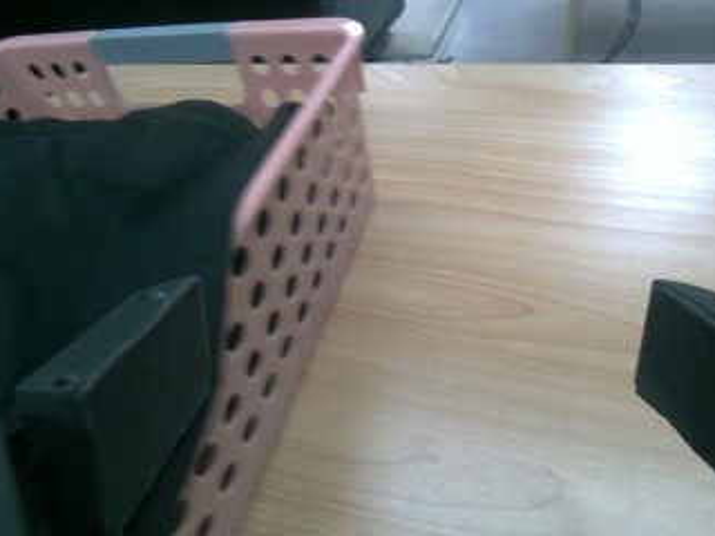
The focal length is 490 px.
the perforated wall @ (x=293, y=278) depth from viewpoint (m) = 0.17
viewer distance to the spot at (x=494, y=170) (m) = 0.24
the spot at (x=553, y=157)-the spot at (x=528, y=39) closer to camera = spot at (x=553, y=157)
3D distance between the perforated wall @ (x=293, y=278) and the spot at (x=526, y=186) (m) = 0.13
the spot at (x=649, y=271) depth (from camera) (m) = 0.18
